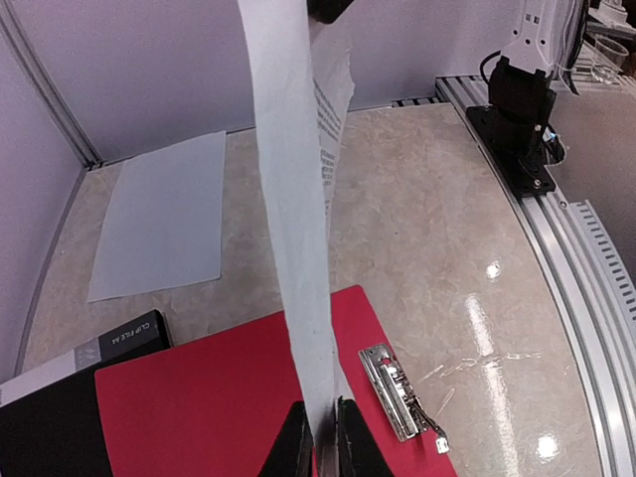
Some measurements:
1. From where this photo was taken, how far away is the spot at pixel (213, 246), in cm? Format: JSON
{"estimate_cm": 43.5}
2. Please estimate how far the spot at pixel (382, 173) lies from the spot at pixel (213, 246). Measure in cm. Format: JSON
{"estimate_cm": 24.6}
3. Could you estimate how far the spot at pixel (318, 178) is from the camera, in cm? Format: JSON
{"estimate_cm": 7.2}
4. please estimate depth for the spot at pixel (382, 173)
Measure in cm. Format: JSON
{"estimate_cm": 47.2}
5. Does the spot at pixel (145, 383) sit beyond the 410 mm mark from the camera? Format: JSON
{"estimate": false}
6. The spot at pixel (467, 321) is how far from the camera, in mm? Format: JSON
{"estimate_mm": 335}
